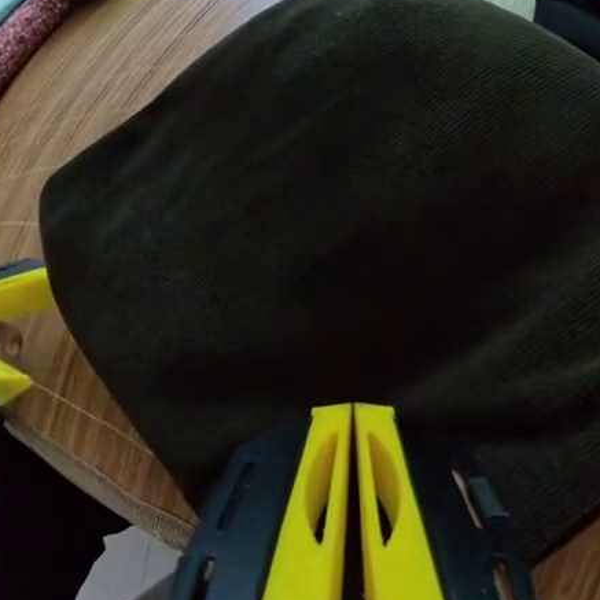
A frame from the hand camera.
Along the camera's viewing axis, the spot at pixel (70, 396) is 29.8 centimeters out.
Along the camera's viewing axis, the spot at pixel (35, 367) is 33.1 centimeters out.
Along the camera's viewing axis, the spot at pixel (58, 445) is 28.9 centimeters out.
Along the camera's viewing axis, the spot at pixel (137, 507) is 23.6 centimeters out.
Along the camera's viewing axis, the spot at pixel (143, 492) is 23.8 centimeters out.
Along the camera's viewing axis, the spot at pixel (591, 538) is 13.9 centimeters out.
